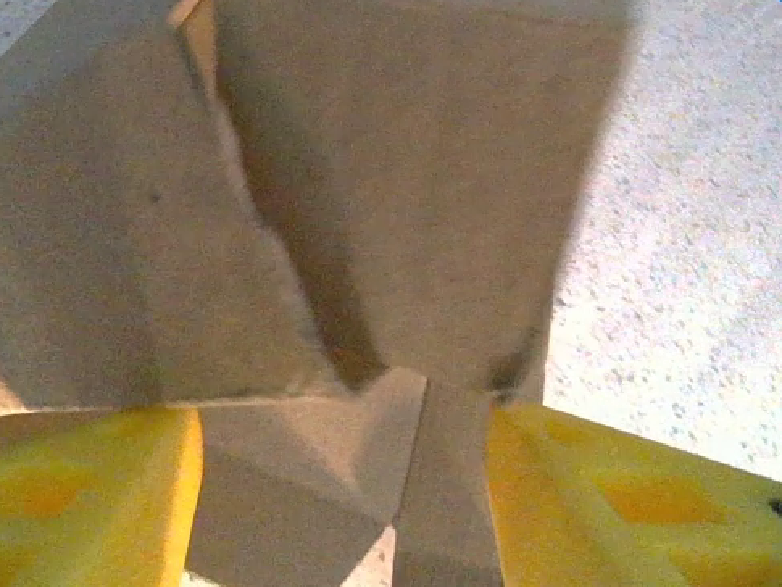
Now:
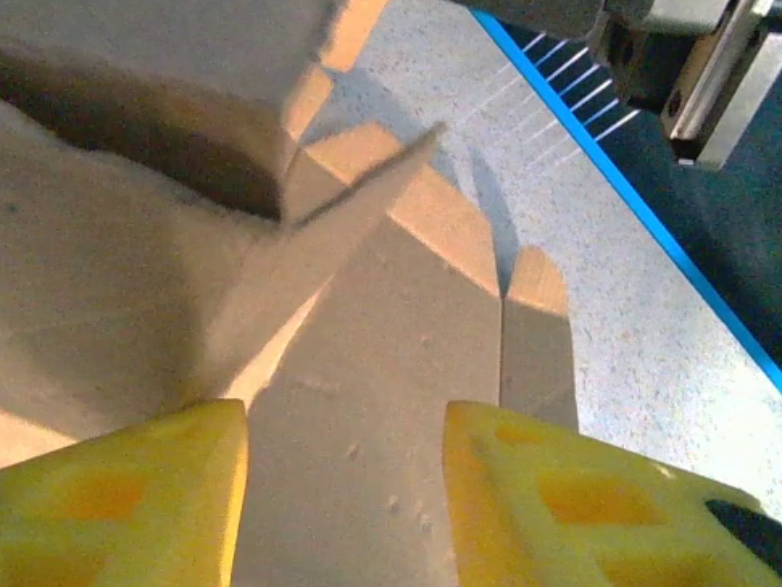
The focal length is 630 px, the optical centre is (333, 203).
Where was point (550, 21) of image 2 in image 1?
moved
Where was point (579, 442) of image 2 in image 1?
on the gripper
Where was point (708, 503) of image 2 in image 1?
on the gripper
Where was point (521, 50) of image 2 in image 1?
out of view
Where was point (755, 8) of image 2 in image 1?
out of view
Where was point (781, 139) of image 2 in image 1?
out of view
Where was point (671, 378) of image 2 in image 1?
out of view
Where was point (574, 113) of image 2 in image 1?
out of view
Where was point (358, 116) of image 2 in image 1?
out of view
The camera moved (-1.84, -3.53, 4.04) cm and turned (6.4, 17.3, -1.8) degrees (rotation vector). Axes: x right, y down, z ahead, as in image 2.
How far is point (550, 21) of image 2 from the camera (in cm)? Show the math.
In image 1: it moved, so can't triangulate
Estimated depth ≈ 12.5 cm
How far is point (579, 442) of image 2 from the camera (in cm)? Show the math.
In image 1: it moves with the camera, so can't triangulate
Estimated depth ≈ 7.5 cm
